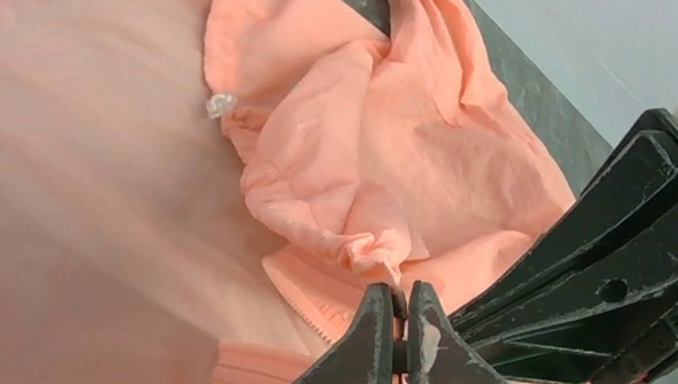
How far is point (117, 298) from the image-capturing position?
0.936ft

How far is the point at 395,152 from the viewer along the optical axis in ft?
1.363

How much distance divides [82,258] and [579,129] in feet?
1.701

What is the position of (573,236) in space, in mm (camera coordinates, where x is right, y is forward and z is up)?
(84, 198, -16)

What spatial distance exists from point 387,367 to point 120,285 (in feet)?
0.749

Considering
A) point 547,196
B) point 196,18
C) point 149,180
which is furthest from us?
point 547,196

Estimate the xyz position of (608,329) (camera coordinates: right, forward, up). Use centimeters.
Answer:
(10.2, 20.7, -5.2)

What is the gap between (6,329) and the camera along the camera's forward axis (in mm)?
257

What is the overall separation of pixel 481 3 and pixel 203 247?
0.452 meters

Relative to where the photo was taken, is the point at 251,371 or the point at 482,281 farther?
the point at 482,281

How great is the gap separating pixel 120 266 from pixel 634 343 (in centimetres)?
23.4

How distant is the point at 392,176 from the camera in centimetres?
40.7

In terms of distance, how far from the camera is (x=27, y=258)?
272 millimetres

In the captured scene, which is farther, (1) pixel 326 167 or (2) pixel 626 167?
(1) pixel 326 167

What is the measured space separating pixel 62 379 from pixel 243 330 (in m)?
0.085

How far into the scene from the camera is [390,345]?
0.098 metres

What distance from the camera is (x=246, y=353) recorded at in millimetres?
298

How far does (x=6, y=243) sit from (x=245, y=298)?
0.111m

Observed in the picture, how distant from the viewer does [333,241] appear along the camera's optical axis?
31.1cm

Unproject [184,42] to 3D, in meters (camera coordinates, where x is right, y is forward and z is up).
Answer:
(-0.090, 0.364, 0.089)

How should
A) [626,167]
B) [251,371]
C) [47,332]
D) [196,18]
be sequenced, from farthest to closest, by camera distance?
[196,18]
[251,371]
[47,332]
[626,167]

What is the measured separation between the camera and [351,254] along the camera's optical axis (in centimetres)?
31.0

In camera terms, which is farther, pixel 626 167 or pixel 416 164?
pixel 416 164
